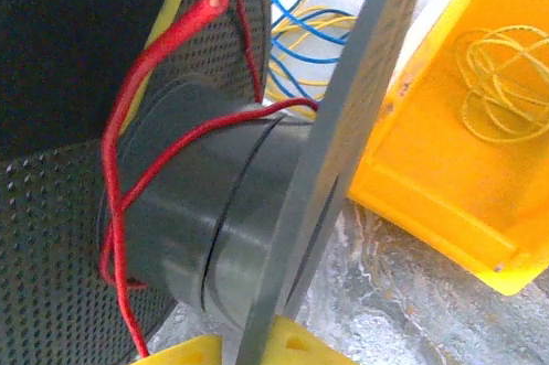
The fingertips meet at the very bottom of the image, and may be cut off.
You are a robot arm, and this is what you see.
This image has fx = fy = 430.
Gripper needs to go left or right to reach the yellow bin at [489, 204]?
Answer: Right
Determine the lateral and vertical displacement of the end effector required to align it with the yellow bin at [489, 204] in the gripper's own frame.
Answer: Right 0.183m, then down 0.060m
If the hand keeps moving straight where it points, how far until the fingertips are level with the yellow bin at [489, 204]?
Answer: 0.189m
